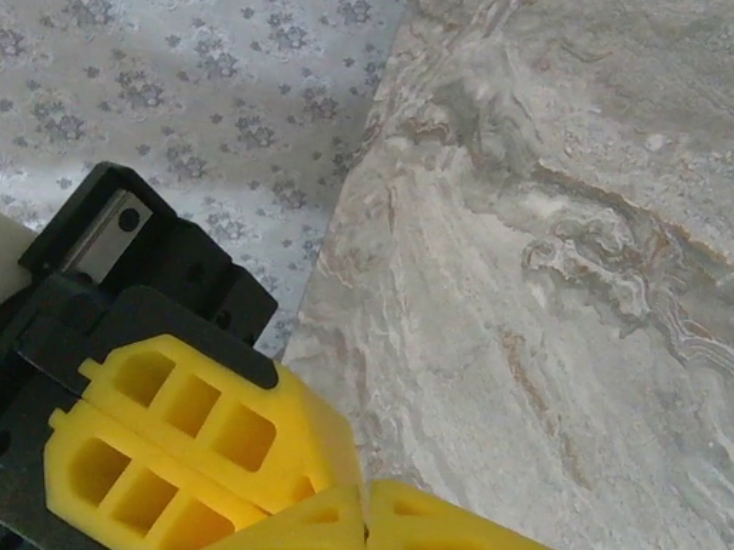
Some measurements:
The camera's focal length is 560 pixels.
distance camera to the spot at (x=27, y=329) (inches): 4.5
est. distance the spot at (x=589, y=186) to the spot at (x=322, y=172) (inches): 15.7
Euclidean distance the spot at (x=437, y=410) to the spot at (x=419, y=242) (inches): 6.0
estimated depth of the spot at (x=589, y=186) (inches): 14.3
